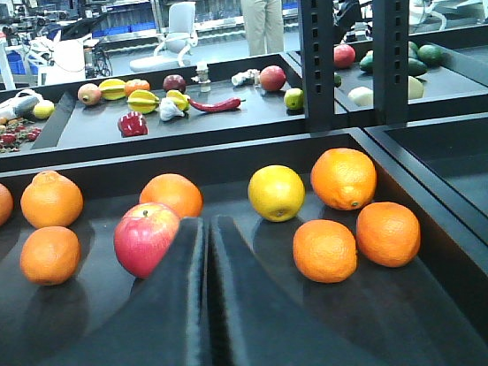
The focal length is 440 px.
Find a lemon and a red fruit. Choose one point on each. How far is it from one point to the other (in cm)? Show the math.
Lemon: pixel (277, 189), depth ≈ 62.9 cm
Red fruit: pixel (343, 52), depth ≈ 145.7 cm
Gap across the image ≈ 51.3 cm
Depth gap = 145.7 − 62.9 = 82.8 cm
Straight-line distance = √(gap across the image² + depth gap²) = √(51.3² + 82.8²) = 97.4 cm
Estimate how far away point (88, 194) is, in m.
0.828
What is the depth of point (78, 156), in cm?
91.1
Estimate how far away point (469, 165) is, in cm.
75.5
